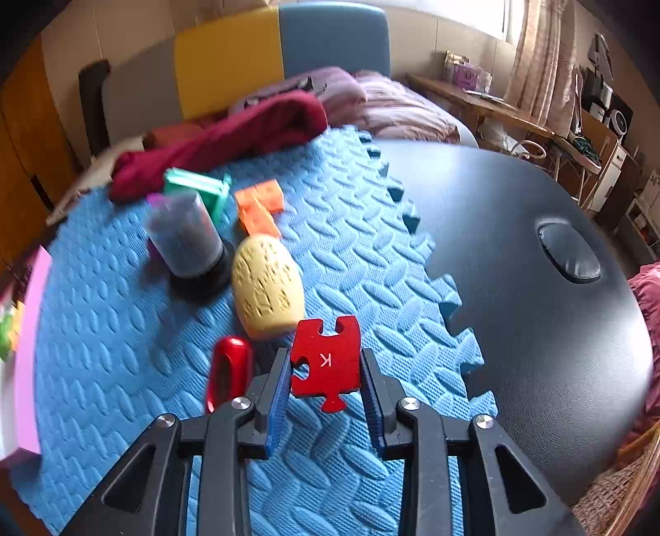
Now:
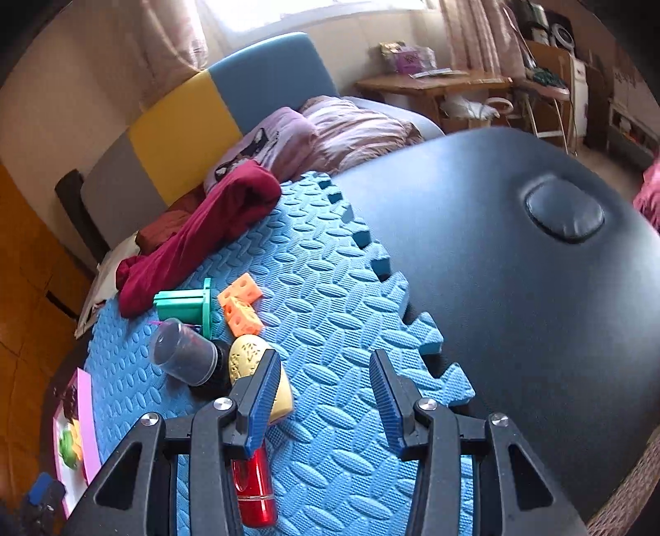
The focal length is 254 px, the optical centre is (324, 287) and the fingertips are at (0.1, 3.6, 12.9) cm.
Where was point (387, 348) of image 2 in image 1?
[409, 294]
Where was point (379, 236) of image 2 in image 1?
[413, 199]
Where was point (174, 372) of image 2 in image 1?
[168, 250]
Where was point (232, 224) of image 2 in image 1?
[267, 139]
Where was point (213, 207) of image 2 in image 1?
[258, 115]
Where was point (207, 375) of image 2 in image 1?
[203, 270]
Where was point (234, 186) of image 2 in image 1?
[287, 103]
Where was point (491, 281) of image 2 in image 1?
[497, 276]
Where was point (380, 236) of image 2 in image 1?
[413, 199]
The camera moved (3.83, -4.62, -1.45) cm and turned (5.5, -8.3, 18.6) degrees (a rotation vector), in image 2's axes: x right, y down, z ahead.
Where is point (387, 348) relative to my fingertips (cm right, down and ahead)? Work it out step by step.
In image 1: (409, 294)
Lens distortion: small
Without the rotation = (409, 294) rotated by (-5.5, 8.3, -18.6) degrees = (454, 284)
Shift in x = 454 - 387 = 67 px
Pixels from centre = 454 - 324 = 130 px
Depth = (focal length * move right - pixels from centre * move ahead) / shift = (254 * 3.83 - 130 * (-1.45)) / 67 = (972.82 - (-188.5)) / 67 = 1161.32 / 67 = 17.3 cm
Right of the camera ~ 4.5 cm
Down from the camera ~ 4.3 cm
Offset = (right, down, depth) - fingertips = (4.5, 4.3, 17.3) - (0.1, 3.6, 12.9) = (4.4, 0.7, 4.4) cm
Is that point where the fingertips would close? no
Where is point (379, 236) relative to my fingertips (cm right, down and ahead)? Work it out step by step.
In image 1: (413, 199)
Lens distortion: too large to triangulate
Depth ~ 24.5 cm
Right of the camera ~ 5.5 cm
Down from the camera ~ -5.1 cm
Offset = (right, down, depth) - fingertips = (5.5, -5.1, 24.5) - (0.1, 3.6, 12.9) = (5.4, -8.7, 11.6) cm
Is that point where the fingertips would close? no
